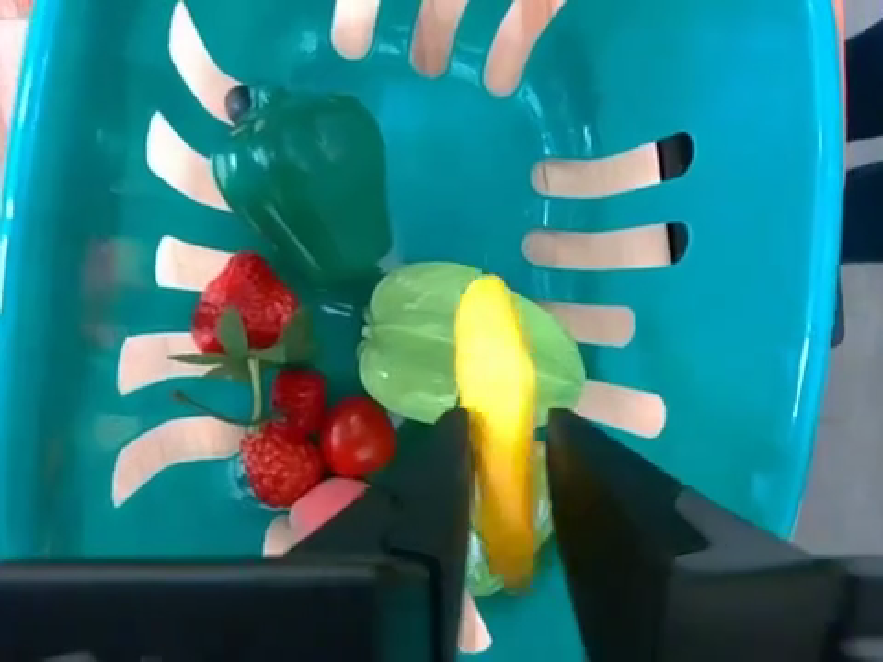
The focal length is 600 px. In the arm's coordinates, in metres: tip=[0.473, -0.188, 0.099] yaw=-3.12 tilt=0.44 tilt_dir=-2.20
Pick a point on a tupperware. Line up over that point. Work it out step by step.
Tupperware: at (755, 276)
Spot straight below the gripper: (431, 398)
Error right in the picture ≈ 0.073 m
Error up in the picture ≈ 0.033 m
Picture right, in the arm's axes = (cos(yaw), sin(yaw)) = (cos(-3.12), sin(-3.12)) = (-1.000, -0.022)
Picture up, in the arm's axes = (-sin(yaw), cos(yaw)) = (0.022, -1.000)
Move = error right * picture right + error up * picture up = 0.073 * (-1.000, -0.022) + 0.033 * (0.022, -1.000) = (-0.072, -0.035) m
Goal = tip + move = (0.473, -0.188) + (-0.072, -0.035) = (0.401, -0.223) m
Distance to move = sqrt((-0.072)^2 + (-0.035)^2) = 0.080 m
Lined up already (within 0.02 m)? 0.080 >= 0.02, so no
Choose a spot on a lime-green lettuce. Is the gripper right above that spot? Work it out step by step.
Lime-green lettuce: at (414, 348)
Spot straight below the gripper: (431, 398)
Error right in the picture ≈ -0.005 m
Error up in the picture ≈ 0.015 m
Picture right, in the arm's axes = (cos(yaw), sin(yaw)) = (cos(-3.12), sin(-3.12)) = (-1.000, -0.022)
Picture up, in the arm's axes = (-sin(yaw), cos(yaw)) = (0.022, -1.000)
Move = error right * picture right + error up * picture up = -0.005 * (-1.000, -0.022) + 0.015 * (0.022, -1.000) = (0.005, -0.015) m
Goal = tip + move = (0.473, -0.188) + (0.005, -0.015) = (0.478, -0.203) m
Distance to move = sqrt(0.005^2 + (-0.015)^2) = 0.016 m
Lined up (within 0.02 m)? 0.016 < 0.02, so yes
